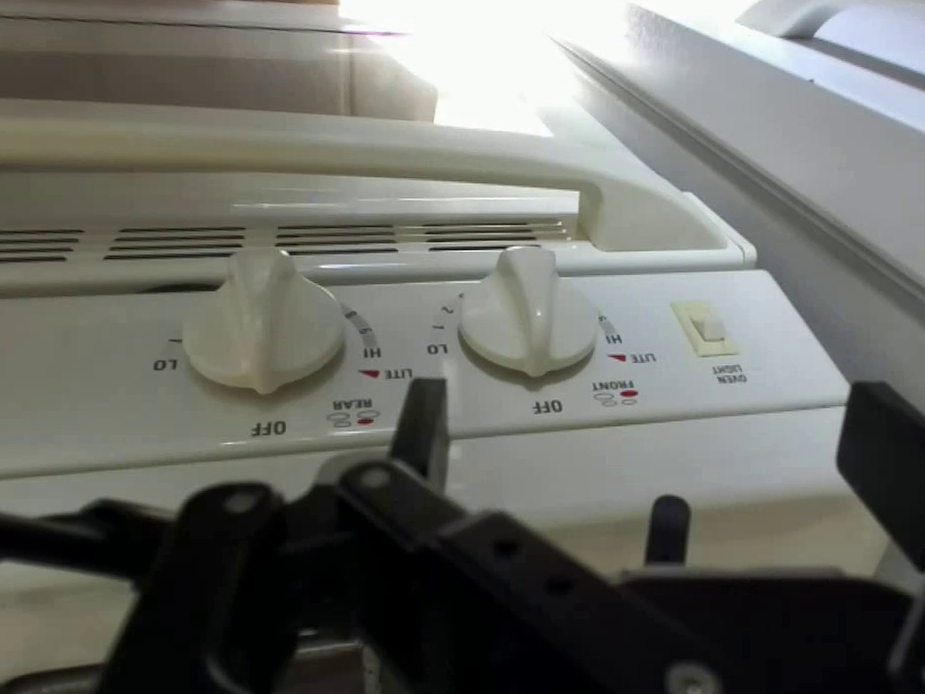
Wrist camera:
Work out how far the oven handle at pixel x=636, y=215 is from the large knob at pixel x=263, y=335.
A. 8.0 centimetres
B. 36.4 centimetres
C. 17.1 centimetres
C.
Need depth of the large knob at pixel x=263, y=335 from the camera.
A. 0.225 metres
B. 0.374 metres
A.
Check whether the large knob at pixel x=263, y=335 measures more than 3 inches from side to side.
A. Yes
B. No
B.
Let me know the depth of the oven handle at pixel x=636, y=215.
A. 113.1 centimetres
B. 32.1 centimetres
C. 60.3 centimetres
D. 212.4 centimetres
B.
